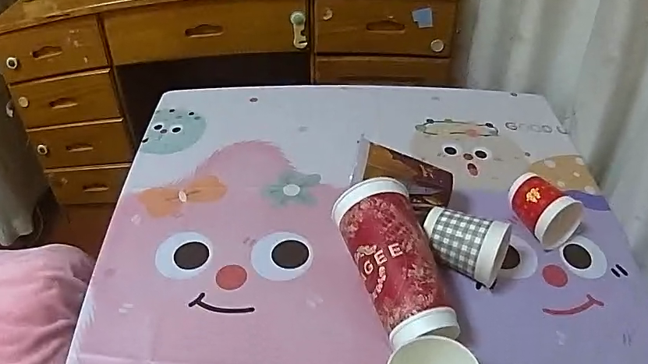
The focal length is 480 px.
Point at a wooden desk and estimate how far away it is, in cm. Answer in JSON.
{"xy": [226, 19], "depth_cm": 114.8}
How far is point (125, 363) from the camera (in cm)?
47.1
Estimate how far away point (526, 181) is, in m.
0.576
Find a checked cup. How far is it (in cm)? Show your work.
Pixel: (464, 241)
Edge pixels: (457, 270), (470, 215)
Apparent span = √((470 - 457)² + (270 - 215)²) = 57 px
Real span ≈ 6.3 cm
Distance = focal length · real span / apparent span = 480 · 6.3 / 57 = 53.1 cm
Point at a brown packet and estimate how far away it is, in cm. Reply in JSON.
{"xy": [403, 167], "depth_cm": 55.9}
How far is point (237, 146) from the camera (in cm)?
71.5
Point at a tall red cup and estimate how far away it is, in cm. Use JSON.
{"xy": [392, 260], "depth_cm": 46.3}
